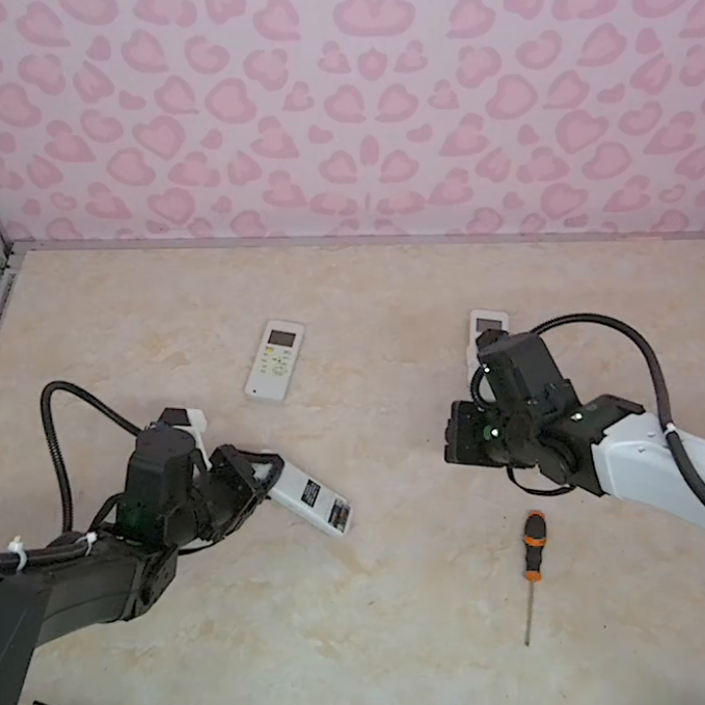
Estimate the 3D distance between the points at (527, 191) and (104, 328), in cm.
67.2
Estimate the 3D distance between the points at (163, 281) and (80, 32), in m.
0.38
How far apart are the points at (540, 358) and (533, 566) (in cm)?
30.3
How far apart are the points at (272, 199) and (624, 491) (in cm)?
73.1
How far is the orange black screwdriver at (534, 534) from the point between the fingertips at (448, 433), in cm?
15.4
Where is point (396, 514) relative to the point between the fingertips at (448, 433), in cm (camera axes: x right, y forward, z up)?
-6.0, 1.7, -10.1
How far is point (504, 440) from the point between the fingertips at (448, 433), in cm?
14.5
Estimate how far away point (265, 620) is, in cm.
86.3
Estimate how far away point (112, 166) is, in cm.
114.7
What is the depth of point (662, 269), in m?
1.20
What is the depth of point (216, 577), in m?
0.89
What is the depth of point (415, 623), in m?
0.86
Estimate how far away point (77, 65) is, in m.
1.02
